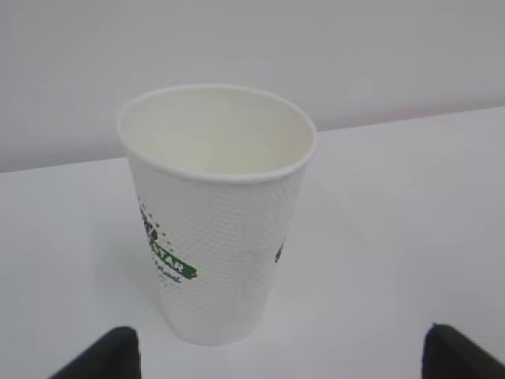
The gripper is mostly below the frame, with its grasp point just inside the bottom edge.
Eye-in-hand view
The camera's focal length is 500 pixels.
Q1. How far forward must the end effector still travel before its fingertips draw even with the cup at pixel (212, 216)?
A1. 9 centimetres

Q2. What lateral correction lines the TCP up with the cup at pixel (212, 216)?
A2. Left: 3 centimetres

